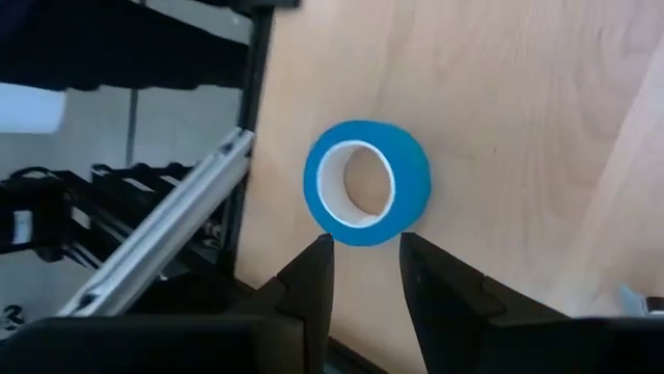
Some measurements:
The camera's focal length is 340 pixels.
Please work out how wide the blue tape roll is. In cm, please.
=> 6.3 cm
